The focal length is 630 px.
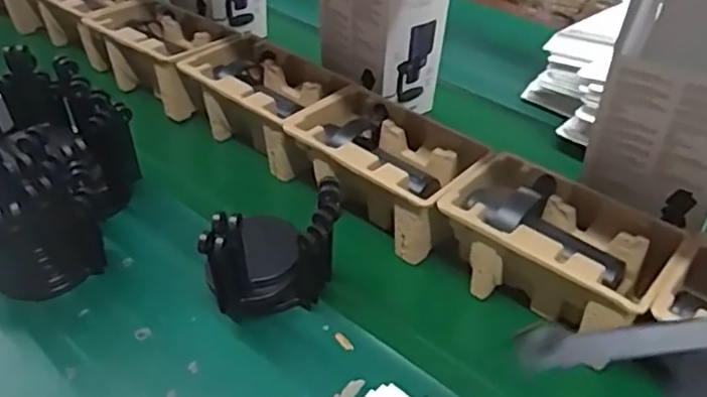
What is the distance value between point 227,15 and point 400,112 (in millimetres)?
481

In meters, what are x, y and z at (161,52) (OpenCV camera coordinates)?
(-0.286, -0.217, 0.938)

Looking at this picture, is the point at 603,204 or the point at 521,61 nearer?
the point at 603,204

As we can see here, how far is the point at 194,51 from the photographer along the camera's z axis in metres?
0.926

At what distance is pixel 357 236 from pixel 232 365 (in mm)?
233

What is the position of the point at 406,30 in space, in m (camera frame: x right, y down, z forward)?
(0.074, -0.236, 0.886)

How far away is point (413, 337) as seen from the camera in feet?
2.317

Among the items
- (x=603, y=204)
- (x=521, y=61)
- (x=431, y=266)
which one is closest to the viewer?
(x=603, y=204)

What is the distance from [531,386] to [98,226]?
1.758 feet

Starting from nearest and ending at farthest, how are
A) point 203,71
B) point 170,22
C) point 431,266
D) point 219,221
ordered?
point 219,221 < point 431,266 < point 203,71 < point 170,22

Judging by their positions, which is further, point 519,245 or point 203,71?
point 203,71

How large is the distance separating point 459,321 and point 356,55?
432 mm

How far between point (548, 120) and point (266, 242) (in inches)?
22.96

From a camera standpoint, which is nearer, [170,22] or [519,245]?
[519,245]

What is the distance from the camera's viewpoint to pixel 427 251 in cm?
74.1

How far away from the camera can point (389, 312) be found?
0.723 meters

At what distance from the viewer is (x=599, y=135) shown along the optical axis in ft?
2.453

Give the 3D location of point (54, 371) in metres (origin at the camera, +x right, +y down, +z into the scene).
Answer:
(-0.295, 0.170, 0.621)

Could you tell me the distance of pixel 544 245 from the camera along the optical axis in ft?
2.038

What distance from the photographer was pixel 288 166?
2.782ft

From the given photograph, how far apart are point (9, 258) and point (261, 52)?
0.453 meters

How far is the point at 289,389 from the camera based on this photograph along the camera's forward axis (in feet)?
1.979

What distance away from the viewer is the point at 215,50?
946 millimetres
